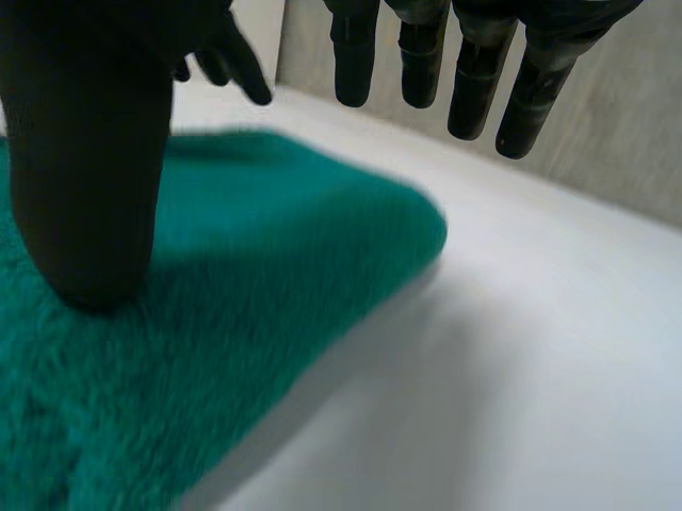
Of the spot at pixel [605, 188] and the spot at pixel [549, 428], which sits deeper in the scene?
the spot at pixel [605, 188]

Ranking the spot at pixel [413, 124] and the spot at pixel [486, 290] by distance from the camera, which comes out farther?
the spot at pixel [413, 124]

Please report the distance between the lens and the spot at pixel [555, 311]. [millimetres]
283 mm

